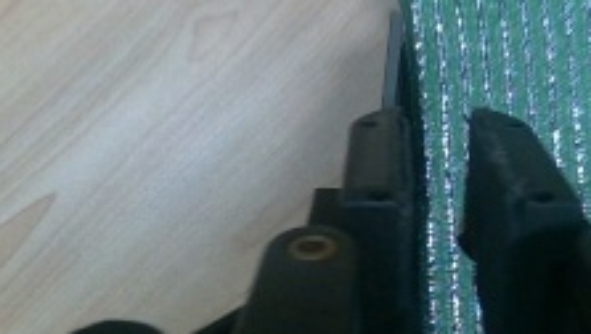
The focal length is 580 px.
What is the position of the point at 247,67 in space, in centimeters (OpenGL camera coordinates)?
(-1.5, 3.2, -18.8)

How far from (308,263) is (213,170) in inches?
4.76

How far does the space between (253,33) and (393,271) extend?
126 mm

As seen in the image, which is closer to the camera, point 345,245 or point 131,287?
point 345,245

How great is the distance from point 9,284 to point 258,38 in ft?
0.37

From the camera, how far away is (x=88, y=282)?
0.650ft

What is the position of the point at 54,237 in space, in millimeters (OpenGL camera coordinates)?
(-77, -22, -201)

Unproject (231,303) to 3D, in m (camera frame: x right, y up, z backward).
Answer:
(-0.019, -0.043, -0.188)

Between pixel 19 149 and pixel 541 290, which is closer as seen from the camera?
pixel 541 290

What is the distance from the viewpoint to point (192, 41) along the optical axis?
192 mm

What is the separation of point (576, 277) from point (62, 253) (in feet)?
0.56

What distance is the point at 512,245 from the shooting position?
0.07 m

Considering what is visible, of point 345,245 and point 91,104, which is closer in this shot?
point 345,245

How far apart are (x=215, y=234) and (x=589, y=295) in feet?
0.45

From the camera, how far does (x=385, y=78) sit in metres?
0.17

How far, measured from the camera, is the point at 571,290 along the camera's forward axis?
72 millimetres

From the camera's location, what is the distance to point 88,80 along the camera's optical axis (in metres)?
0.20

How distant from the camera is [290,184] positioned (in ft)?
0.61

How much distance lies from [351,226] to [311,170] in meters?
0.10

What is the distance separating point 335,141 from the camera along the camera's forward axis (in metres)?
0.18

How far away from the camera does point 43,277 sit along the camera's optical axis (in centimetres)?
20.1
